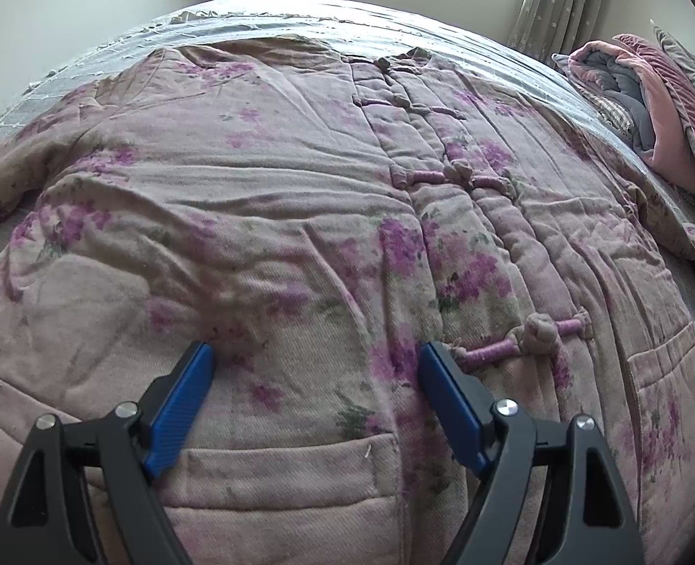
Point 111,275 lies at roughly 107 millimeters from the camera.
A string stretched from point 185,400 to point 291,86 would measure 254 millimeters.
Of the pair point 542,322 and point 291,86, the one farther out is point 291,86.
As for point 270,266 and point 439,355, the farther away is point 270,266.
